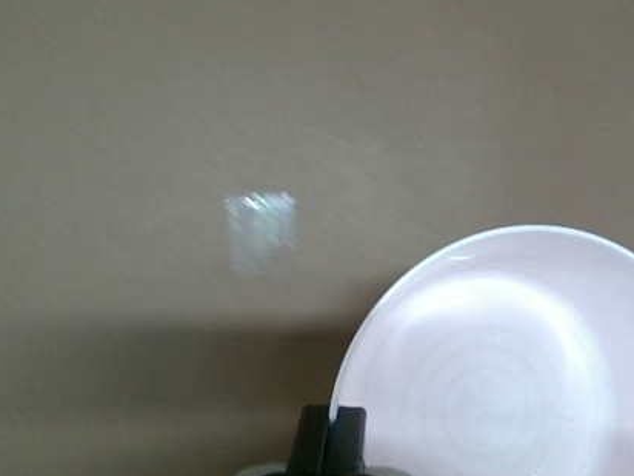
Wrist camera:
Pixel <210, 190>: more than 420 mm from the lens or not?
no

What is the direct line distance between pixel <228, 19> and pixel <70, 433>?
about 169 mm

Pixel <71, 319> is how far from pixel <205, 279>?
about 51 mm

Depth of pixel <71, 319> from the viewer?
about 232 mm

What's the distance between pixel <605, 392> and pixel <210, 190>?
about 159 mm

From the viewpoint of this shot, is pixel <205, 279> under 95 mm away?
no

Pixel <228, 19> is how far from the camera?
about 239 mm

